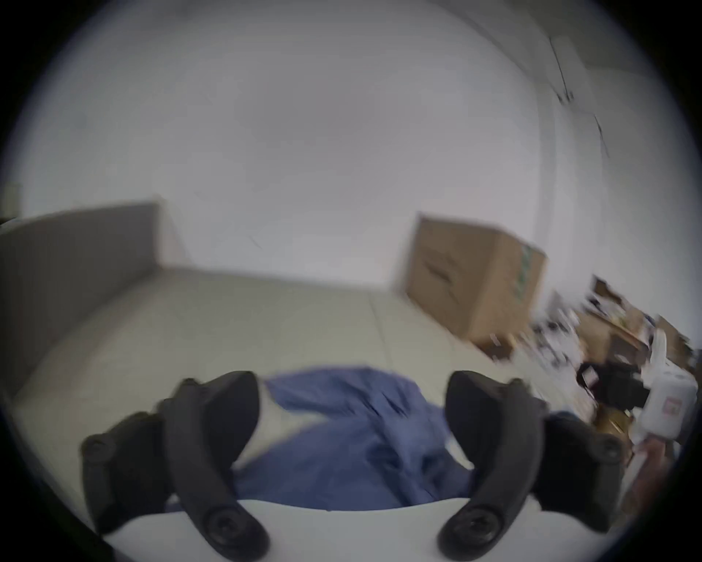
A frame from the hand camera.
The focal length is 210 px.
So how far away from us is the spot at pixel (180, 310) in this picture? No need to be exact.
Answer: About 23 in.
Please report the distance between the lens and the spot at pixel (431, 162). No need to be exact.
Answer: About 44 in.
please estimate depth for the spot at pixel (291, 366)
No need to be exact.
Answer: About 20 in.
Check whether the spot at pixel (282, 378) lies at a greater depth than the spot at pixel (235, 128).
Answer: Nope.
